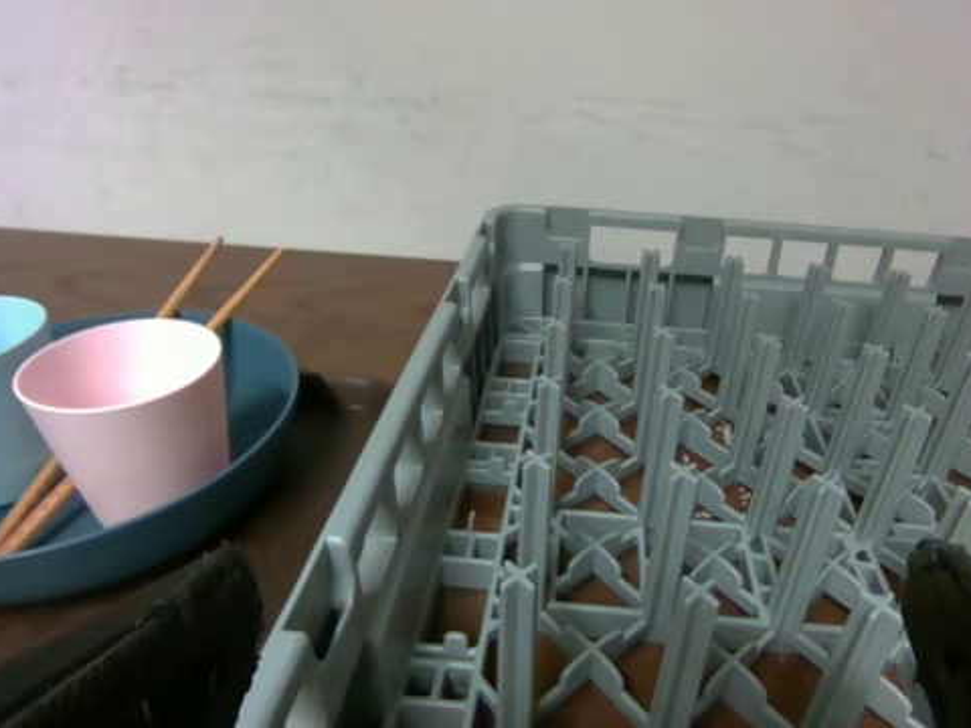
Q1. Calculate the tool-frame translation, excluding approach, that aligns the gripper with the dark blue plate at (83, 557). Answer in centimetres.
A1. Left by 18.7 cm, down by 10.2 cm.

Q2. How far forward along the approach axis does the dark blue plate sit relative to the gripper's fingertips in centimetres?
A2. 12.3 cm.

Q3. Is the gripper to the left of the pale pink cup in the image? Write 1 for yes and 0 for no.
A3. 0

